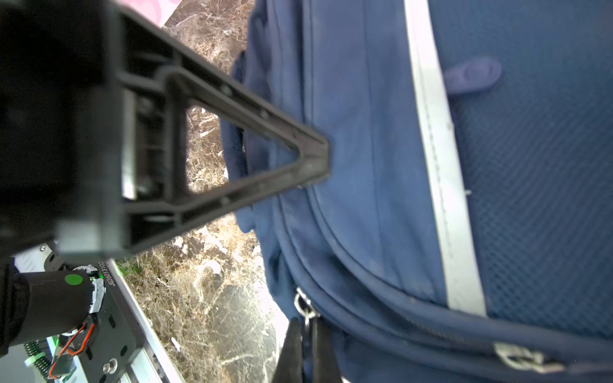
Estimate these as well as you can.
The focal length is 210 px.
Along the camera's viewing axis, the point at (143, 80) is 59 mm out.
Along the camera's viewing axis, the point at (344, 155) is 94 mm out.
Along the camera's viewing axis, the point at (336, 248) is 86 mm out.
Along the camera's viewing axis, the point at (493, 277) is 65 mm out.
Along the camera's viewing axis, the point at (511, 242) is 65 mm out.
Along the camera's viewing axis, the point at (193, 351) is 215 mm out.
